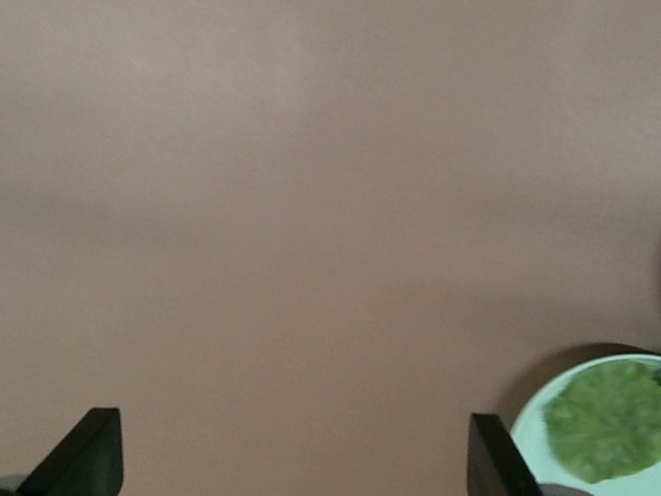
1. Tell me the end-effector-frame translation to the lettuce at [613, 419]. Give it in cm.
right: 24.2, down: 13.1, forward: 31.1
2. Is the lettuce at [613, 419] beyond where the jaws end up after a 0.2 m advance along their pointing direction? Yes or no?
yes
